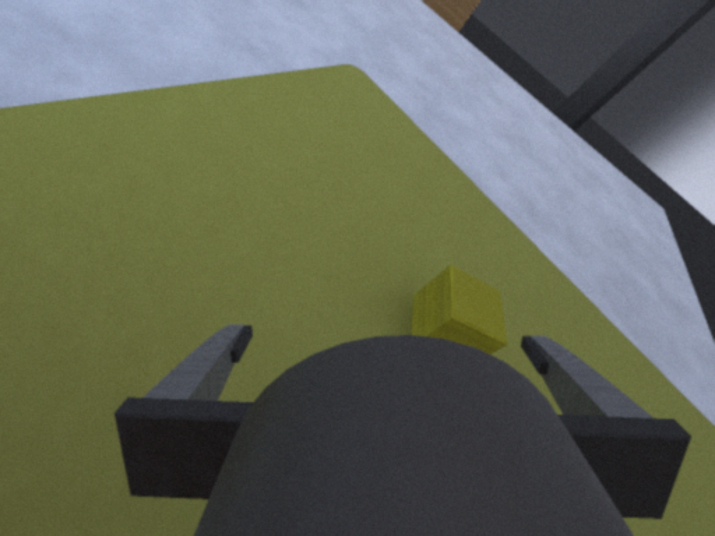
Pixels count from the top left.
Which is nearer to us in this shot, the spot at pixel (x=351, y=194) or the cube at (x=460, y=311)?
It's the cube at (x=460, y=311).
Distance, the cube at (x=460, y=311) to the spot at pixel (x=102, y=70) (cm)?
24.8 centimetres
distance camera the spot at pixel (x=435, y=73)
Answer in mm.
I'd say 539 millimetres.
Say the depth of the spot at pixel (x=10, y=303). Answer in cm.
Estimated at 15.8 centimetres.
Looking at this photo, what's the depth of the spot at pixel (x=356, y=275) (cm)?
Maybe 26.1 centimetres.
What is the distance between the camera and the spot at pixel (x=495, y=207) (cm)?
Its depth is about 41.2 centimetres.
